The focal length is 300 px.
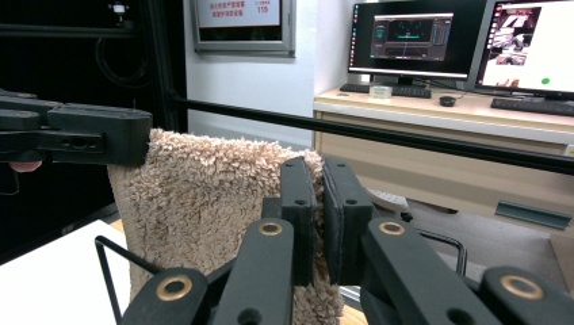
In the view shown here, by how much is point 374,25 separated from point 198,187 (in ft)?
5.416

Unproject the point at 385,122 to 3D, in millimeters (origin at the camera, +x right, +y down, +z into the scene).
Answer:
(420, -169, 1251)

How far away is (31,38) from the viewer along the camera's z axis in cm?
112.4

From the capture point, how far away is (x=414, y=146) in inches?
36.43

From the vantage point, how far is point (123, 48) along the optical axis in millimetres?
1405

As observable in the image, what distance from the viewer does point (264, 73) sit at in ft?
4.825

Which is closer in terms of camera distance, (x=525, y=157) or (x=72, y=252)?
(x=72, y=252)

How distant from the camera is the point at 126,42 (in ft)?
4.613

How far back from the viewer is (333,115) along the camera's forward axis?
136.7cm

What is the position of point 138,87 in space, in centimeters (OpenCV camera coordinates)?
(-74.8, -37.9, 148.3)

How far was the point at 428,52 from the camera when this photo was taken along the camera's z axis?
144.8cm

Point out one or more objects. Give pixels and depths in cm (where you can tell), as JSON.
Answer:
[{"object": "basket wire", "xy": [106, 268]}, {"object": "towel", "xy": [203, 197], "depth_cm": 14.5}]

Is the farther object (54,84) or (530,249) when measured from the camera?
(530,249)

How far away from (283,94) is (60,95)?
970mm

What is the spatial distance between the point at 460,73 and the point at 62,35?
1.725m

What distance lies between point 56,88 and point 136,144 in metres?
1.430

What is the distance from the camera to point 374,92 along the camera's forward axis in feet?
4.487

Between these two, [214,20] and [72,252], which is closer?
[72,252]
